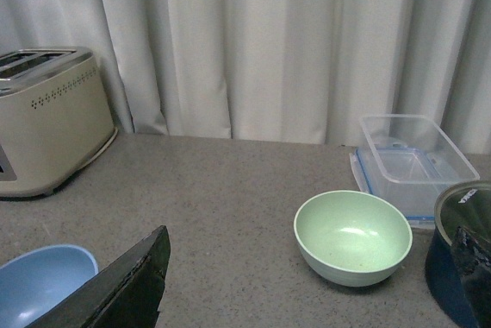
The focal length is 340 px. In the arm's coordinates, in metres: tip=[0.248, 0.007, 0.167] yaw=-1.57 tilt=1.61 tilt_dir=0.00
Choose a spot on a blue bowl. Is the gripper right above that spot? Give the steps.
Blue bowl: at (37, 280)
Spot straight below the gripper: below the image
Offset right in the image ≈ -0.250 m
Offset up in the image ≈ 0.163 m
Image right, in the arm's axes = (cos(yaw), sin(yaw)) = (cos(-1.57), sin(-1.57)) = (0.001, -1.000)
Image up, in the arm's axes = (-sin(yaw), cos(yaw)) = (1.000, 0.001)
Move = offset right × image right + offset up × image up = -0.250 × (0.001, -1.000) + 0.163 × (1.000, 0.001) = (0.163, 0.250) m
Target = tip + move = (0.248, 0.007) + (0.163, 0.250) = (0.411, 0.257) m
Length of the move = √(0.163² + 0.250²) = 0.298 m
Lined up (within 0.02 m)? 0.298 ≥ 0.02, so no
